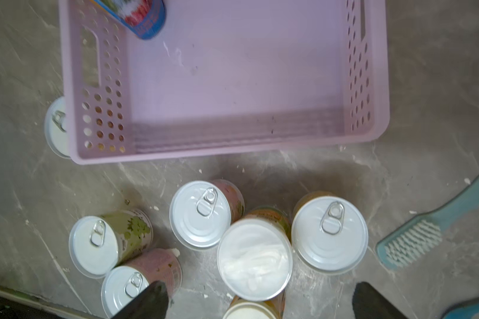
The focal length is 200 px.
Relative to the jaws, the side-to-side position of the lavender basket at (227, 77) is 4.1 cm left.
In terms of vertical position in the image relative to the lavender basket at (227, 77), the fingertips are further down.
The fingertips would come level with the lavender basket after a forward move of 25.1 cm.
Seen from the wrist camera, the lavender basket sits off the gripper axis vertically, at 8.1 cm up.
